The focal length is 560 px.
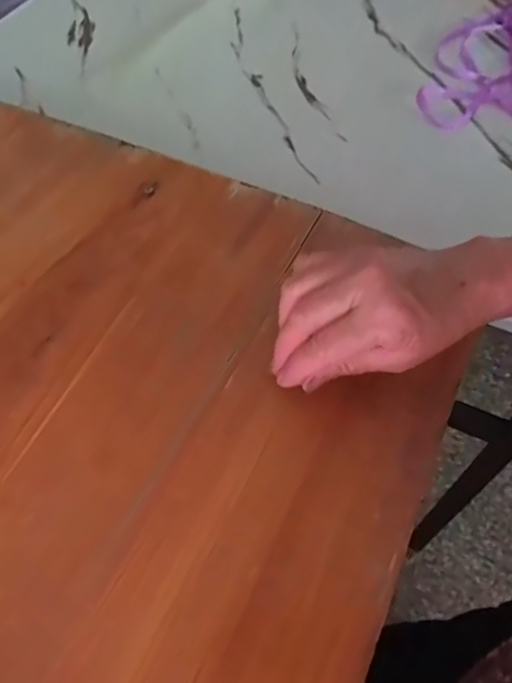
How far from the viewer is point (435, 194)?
2.055ft

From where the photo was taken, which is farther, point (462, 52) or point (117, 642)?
point (462, 52)

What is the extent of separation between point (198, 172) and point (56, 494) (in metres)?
0.285

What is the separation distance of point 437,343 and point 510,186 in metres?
0.323

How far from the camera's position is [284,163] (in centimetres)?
57.0

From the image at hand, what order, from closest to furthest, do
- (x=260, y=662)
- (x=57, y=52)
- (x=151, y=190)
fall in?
1. (x=260, y=662)
2. (x=151, y=190)
3. (x=57, y=52)

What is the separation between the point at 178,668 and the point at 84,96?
582mm

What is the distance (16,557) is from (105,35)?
0.632 metres

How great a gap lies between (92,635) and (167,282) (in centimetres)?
22.6

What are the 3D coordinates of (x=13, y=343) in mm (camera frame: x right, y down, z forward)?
(-162, 1, 377)

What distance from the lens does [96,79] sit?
2.108 ft

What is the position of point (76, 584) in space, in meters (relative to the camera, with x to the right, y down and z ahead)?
(-0.096, 0.129, 0.307)

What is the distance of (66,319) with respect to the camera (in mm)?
386

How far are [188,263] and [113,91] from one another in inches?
13.07

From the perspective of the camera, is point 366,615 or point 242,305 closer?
point 366,615

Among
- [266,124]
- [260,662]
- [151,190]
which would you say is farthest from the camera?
[266,124]

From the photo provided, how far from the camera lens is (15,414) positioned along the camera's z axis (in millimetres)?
352

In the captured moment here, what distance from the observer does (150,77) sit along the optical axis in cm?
64.8

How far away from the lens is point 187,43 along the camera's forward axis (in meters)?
0.685

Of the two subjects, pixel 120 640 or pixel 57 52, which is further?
pixel 57 52

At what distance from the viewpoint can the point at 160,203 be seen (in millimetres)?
457

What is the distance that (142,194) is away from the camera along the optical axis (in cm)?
46.3

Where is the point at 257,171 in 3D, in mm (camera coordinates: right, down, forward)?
(2, -179, 589)
